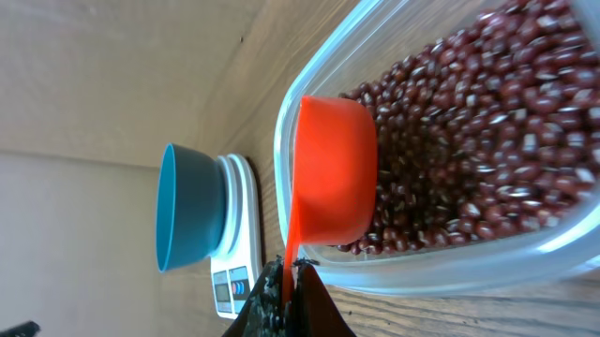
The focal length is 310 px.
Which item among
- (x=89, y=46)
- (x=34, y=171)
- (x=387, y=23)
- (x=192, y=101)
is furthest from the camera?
(x=34, y=171)

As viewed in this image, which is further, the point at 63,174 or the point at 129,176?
the point at 129,176

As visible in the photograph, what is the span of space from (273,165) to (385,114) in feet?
0.735

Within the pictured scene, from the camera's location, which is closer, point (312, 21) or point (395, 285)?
point (395, 285)

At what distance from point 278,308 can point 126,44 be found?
23.07 inches

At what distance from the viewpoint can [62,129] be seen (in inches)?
30.77

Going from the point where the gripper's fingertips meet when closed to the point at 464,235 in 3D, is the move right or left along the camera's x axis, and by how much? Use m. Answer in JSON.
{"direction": "right", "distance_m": 0.069}

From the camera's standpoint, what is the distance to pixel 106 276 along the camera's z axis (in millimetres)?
1000

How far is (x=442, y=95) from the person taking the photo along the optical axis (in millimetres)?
136

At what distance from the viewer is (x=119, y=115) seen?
73.8cm

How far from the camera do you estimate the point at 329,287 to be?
25.3 cm

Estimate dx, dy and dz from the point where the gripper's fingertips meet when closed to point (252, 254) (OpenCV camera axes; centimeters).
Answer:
(-5.2, 6.6, 25.8)

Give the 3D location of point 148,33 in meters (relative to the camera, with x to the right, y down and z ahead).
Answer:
(-0.245, -0.220, 0.496)

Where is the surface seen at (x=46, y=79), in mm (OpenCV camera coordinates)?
(-487, -170, 584)

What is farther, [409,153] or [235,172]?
[235,172]

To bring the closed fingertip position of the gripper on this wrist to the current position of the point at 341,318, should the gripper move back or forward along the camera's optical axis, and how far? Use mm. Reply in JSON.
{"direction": "back", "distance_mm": 34}

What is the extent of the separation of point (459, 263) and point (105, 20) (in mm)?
566

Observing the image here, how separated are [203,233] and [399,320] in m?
0.242

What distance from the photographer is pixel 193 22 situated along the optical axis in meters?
0.483

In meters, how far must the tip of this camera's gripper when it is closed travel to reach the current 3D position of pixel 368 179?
0.042

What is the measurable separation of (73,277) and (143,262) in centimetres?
20.3

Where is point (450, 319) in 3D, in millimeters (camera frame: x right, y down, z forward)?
(82, 82, 163)

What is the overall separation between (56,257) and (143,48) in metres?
0.803

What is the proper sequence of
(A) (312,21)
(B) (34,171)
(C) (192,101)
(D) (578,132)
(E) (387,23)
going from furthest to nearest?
(B) (34,171) → (C) (192,101) → (A) (312,21) → (E) (387,23) → (D) (578,132)

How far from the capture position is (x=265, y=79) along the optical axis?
41.8cm

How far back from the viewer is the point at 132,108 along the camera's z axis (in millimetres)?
710

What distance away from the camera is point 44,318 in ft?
2.907
